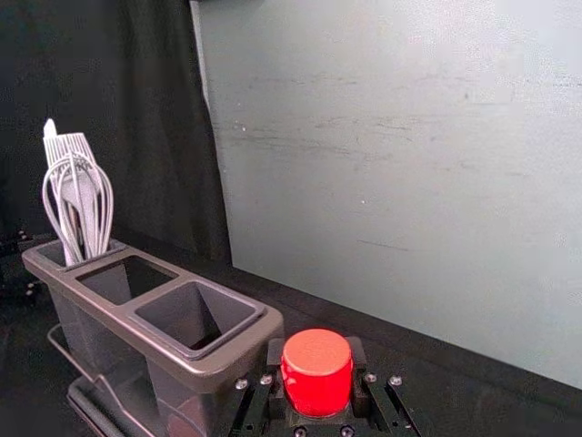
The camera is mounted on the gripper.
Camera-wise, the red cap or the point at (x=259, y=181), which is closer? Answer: the red cap
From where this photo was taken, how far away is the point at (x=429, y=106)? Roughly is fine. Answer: roughly 0.62 m
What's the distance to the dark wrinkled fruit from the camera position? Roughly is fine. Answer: This image doesn't seem to have a dark wrinkled fruit in it.
